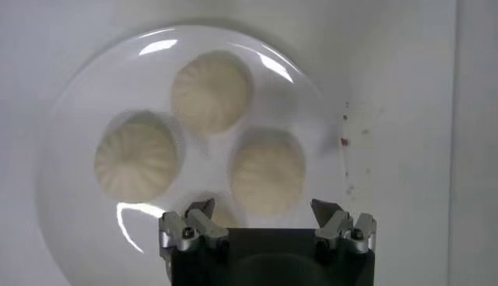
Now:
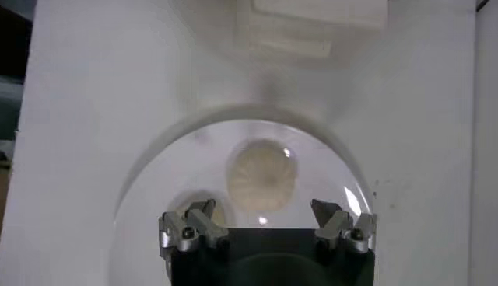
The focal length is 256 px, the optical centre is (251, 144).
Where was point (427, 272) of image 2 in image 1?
[402, 204]
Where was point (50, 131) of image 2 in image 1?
out of view
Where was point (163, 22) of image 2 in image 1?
out of view
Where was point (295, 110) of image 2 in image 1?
[248, 23]
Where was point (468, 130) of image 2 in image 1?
[451, 47]
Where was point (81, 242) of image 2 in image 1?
[5, 171]
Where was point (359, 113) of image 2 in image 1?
[323, 26]
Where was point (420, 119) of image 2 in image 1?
[395, 34]
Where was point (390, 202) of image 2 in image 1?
[360, 127]
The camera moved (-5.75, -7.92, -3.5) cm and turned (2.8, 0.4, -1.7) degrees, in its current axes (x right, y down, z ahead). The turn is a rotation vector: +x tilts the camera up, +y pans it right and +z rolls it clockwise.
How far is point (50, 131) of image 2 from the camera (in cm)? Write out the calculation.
Same point in image 1: out of view, so can't triangulate
Depth ≈ 29.2 cm
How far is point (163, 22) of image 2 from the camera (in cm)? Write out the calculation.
Same point in image 1: out of view, so can't triangulate
Depth ≈ 31.4 cm
